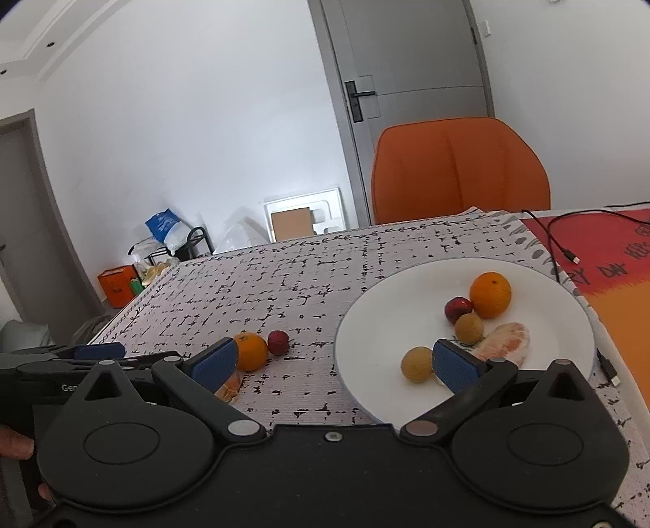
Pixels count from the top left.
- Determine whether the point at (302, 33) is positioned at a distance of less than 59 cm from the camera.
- No
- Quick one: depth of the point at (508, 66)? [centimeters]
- 100 cm.
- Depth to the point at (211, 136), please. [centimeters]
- The depth is 163 cm.
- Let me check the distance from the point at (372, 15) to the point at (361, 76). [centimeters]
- It comes to 39 cm.
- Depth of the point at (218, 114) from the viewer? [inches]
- Approximately 61 in.
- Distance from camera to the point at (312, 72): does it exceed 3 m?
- No
